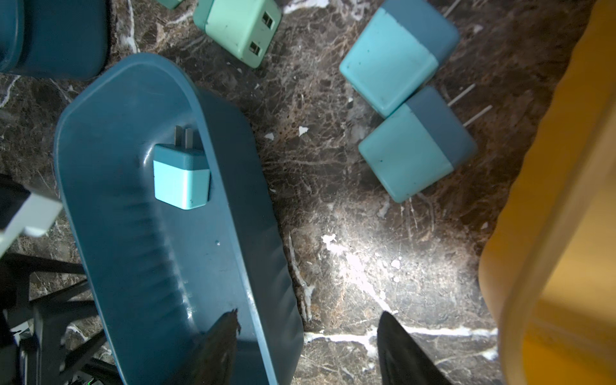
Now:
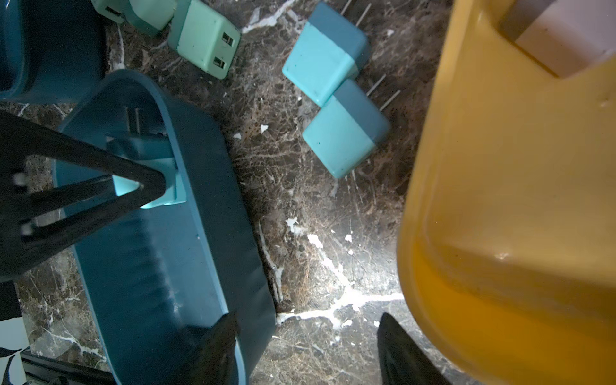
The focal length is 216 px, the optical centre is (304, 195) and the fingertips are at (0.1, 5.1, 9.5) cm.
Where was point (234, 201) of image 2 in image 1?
[266, 211]
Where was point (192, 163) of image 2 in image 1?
[226, 169]
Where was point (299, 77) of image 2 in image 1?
[363, 78]
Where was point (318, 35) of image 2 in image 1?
[395, 27]
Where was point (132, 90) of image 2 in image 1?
[155, 78]
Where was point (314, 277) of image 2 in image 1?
[351, 300]
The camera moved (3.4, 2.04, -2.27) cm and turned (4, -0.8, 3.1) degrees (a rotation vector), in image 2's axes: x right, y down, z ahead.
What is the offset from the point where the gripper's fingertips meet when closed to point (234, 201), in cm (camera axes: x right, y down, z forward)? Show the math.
In image 1: (266, 211)
Lens distortion: small
Without the rotation = (266, 211) rotated by (-4, 0.8, -3.1) degrees = (270, 228)
Shift in x = 270 - 234 = 36 px
Pixels from centre = 270 - 304 = -34 px
Depth = (focal length * move right - pixels from centre * move ahead) / shift = (216 * 3.4 - (-34) * (-2.27)) / 36 = (734.4 - 77.18) / 36 = 657.22 / 36 = 18.3 cm
Right of the camera = (x - centre x) * depth / focal length = (234 - 304) * 18.3 / 216 = -5.9 cm
Down from the camera = (y - centre y) * depth / focal length = (201 - 195) * 18.3 / 216 = 0.5 cm
From the fingertips = (right, down, depth) - fingertips = (-5.9, 0.5, 18.3) - (0.1, 5.1, 9.5) = (-6.0, -4.6, 8.8) cm
If I closed now, would that point be between the fingertips? no
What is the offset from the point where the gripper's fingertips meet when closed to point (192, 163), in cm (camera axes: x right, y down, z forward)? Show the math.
In image 1: (226, 169)
Lens distortion: small
Without the rotation = (226, 169) rotated by (-4, 0.8, -3.1) degrees = (229, 188)
Shift in x = 229 - 192 = 37 px
Pixels from centre = 229 - 304 = -75 px
Depth = (focal length * move right - pixels from centre * move ahead) / shift = (216 * 3.4 - (-75) * (-2.27)) / 37 = (734.4 - 170.25) / 37 = 564.15 / 37 = 15.2 cm
Right of the camera ≈ -7.9 cm
Down from the camera ≈ -2.1 cm
From the fingertips = (right, down, depth) - fingertips = (-7.9, -2.1, 15.2) - (0.1, 5.1, 9.5) = (-8.0, -7.2, 5.7) cm
If I closed now, would that point be between the fingertips? no
